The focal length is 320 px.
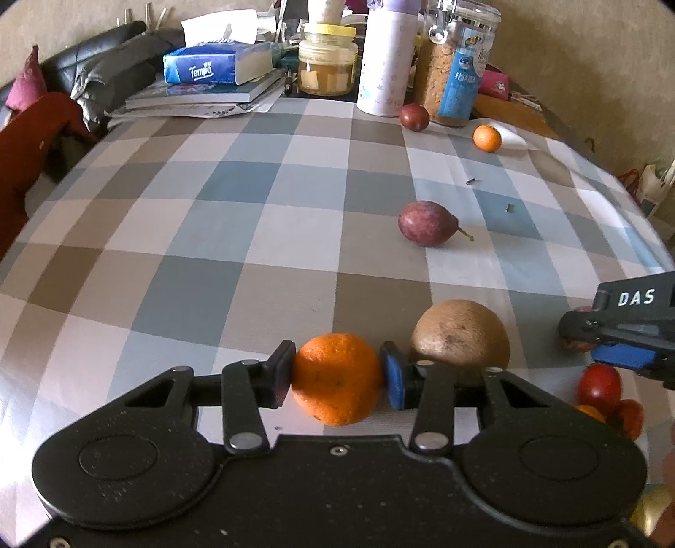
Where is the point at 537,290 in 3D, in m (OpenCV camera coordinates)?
(0.154, 0.012, 0.212)

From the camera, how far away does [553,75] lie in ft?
3.538

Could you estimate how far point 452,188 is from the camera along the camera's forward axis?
283mm

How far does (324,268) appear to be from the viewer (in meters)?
0.207

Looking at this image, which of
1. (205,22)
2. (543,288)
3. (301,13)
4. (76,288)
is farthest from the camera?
(301,13)

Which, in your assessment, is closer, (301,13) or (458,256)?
(458,256)

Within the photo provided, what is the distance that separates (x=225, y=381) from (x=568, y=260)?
29.4 cm

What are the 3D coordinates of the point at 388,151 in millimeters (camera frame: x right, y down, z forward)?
(52, -132, 315)

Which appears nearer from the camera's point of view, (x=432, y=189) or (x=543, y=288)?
(x=543, y=288)

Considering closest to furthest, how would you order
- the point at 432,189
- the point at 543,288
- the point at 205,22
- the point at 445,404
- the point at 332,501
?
1. the point at 332,501
2. the point at 445,404
3. the point at 543,288
4. the point at 432,189
5. the point at 205,22

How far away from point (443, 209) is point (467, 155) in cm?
17.4

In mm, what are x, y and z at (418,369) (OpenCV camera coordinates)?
(27, 33, 103)

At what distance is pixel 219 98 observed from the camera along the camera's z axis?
367 mm

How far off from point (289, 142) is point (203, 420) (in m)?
0.276

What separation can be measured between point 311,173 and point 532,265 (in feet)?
0.686

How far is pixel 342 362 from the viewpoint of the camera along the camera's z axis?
12.5cm

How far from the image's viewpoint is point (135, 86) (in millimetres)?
507

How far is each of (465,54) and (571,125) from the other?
5.245 ft

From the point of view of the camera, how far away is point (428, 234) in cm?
20.8

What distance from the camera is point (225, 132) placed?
1.052 feet

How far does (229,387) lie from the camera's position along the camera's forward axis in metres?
0.082

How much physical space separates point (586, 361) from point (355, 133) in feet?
1.058

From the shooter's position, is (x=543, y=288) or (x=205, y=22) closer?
(x=543, y=288)
